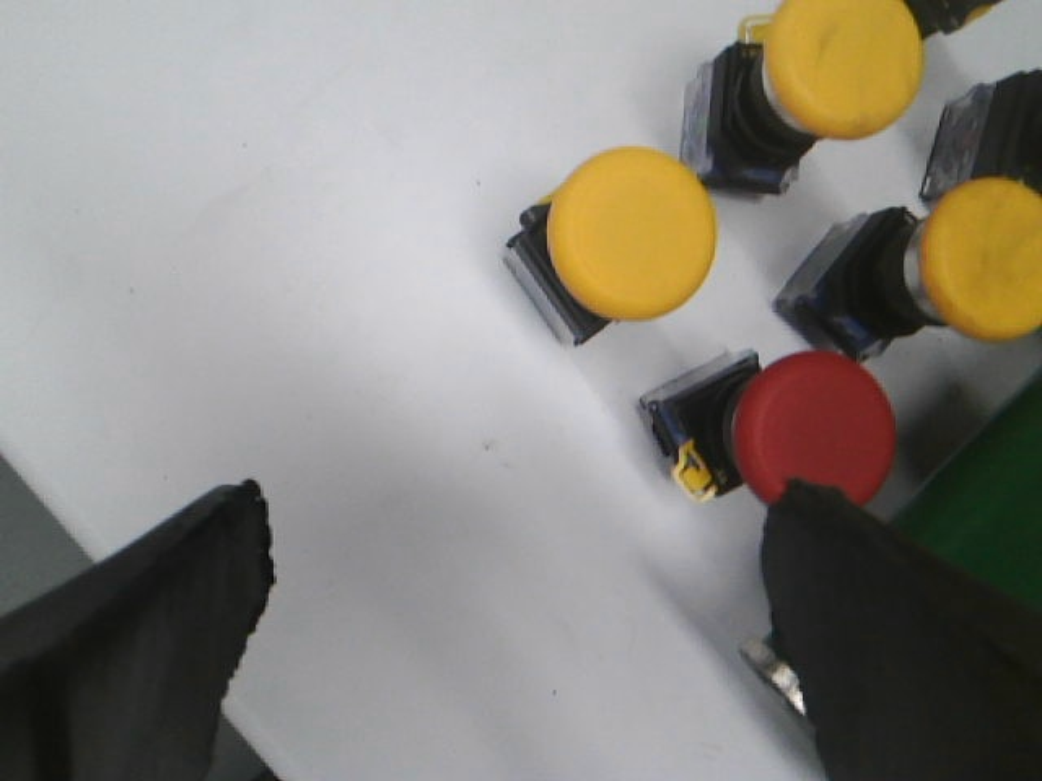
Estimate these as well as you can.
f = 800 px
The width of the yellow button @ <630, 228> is 3.8 centimetres.
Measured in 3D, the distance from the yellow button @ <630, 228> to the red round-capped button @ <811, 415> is 5.9 centimetres.
